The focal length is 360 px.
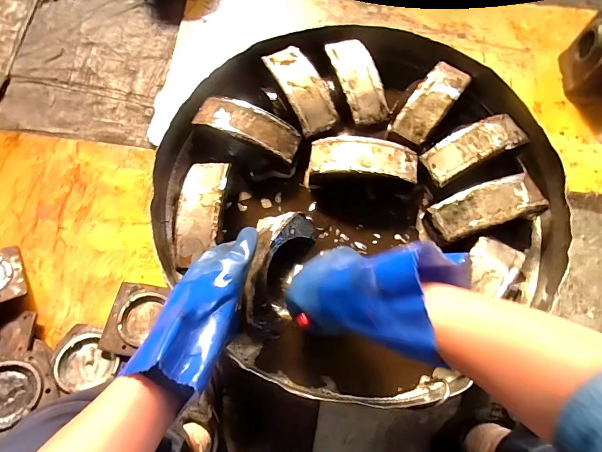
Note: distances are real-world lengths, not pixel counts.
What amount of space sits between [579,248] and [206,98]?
2.961ft

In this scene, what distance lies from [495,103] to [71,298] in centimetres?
101.2

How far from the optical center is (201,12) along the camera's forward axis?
4.051 ft

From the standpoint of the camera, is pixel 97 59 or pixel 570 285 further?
pixel 97 59

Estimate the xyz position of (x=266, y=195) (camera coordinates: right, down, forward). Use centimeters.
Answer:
(-5.4, -4.8, 57.9)

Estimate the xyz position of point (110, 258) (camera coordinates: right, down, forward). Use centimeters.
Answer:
(-48.1, 8.1, 92.3)

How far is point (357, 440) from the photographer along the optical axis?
2.424 feet

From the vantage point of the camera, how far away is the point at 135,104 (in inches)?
43.80

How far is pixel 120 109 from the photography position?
3.627 ft

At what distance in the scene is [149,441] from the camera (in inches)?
12.46

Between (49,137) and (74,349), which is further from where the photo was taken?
(49,137)

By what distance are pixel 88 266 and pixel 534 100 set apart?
133.3 cm

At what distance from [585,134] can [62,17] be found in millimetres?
1738

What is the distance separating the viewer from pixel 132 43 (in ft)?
3.941

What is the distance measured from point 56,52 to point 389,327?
1450 mm

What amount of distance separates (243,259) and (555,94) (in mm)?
1157

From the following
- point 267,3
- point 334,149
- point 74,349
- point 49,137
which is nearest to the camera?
point 334,149

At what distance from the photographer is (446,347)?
264 millimetres

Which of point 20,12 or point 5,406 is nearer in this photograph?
point 5,406

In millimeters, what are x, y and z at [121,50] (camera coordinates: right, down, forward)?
(-587, -573, 1191)

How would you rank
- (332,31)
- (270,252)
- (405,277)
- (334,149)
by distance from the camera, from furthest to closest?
1. (332,31)
2. (334,149)
3. (270,252)
4. (405,277)

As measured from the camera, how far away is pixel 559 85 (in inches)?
43.52

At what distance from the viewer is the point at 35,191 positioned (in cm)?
103.4
